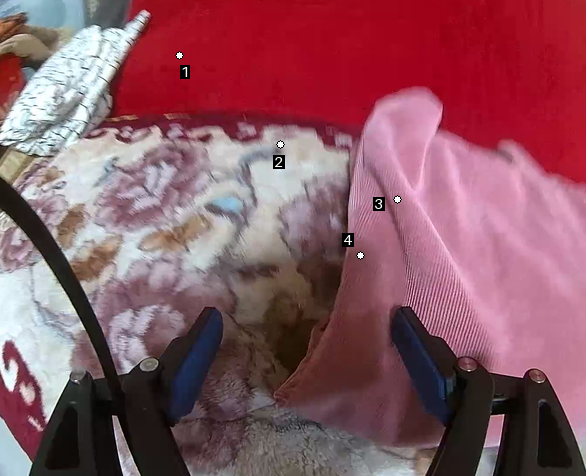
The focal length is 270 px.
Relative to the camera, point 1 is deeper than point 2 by 9.6 cm.
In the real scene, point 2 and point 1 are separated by 29.8 cm, point to point.
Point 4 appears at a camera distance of 13.1 cm.
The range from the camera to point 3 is 14.0 cm.
